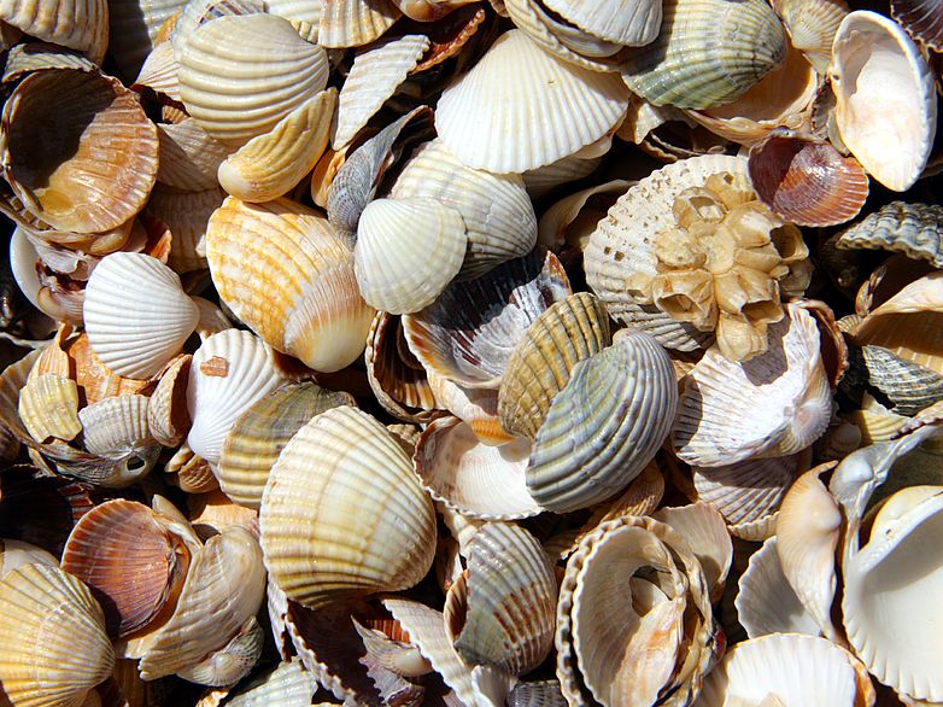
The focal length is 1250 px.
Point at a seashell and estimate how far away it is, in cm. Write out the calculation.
Position in the image: (344, 513)
Opposite edges: (339, 409), (349, 595)
Size in the image = √((349 - 339)² + (595 - 409)²) = 186 px
Physical size ≈ 2.8 cm
Distance = focal length × physical size / size in the image = 1250 × 2.8 / 186 = 18.8 cm
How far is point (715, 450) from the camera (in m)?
0.185
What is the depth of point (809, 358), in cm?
17.9
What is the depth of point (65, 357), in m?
0.214
